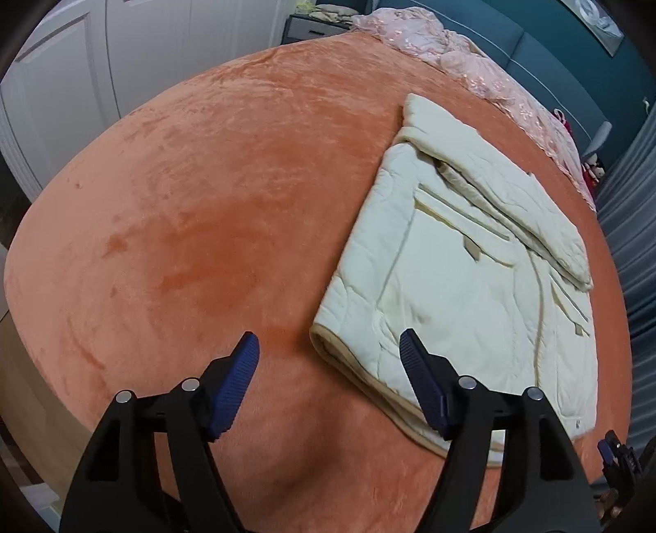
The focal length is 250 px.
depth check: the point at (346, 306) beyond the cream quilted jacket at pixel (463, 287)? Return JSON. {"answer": false}
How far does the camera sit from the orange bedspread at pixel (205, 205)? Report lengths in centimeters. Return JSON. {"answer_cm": 18.8}
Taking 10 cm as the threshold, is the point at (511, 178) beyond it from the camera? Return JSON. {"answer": true}
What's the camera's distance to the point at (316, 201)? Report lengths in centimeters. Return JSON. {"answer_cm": 22.5}
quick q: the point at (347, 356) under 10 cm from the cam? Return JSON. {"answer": false}
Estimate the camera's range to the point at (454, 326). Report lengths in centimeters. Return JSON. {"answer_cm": 17.6}
